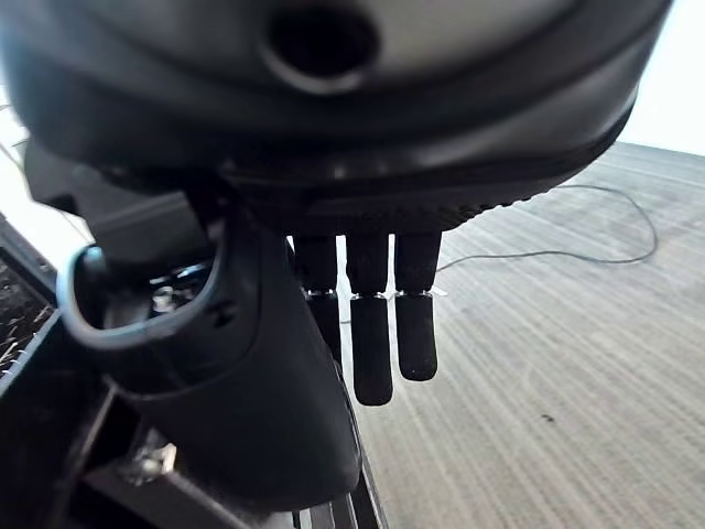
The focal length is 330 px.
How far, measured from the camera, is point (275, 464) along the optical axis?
70mm

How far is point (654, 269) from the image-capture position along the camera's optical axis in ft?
2.441

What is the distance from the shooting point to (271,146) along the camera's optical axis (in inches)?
1.91

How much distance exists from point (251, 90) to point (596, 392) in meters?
0.772

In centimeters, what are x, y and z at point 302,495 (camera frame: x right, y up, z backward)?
(-1.2, -5.2, -8.0)

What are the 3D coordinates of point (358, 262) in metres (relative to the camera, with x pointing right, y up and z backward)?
(0.003, 0.006, -0.131)

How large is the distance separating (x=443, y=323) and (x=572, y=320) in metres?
0.297

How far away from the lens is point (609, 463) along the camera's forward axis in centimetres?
53.3

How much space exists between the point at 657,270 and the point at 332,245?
2.998ft

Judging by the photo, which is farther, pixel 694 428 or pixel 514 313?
pixel 514 313

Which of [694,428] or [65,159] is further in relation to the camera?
[694,428]

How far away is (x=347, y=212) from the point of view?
0.061 metres

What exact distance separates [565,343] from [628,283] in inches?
8.39

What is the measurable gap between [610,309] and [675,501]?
0.376 m

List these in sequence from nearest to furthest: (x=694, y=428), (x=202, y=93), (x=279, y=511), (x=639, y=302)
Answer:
(x=202, y=93), (x=279, y=511), (x=694, y=428), (x=639, y=302)

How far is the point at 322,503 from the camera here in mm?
88

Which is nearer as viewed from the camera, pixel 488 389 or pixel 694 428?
pixel 694 428

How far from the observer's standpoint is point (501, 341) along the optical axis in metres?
0.789

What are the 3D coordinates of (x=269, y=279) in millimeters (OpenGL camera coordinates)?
(-15, 0, -60)

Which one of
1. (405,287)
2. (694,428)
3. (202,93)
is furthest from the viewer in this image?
(694,428)

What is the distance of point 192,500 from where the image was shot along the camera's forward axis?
66 mm

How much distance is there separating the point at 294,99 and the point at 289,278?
0.032 metres

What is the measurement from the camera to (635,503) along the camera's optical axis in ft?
1.593
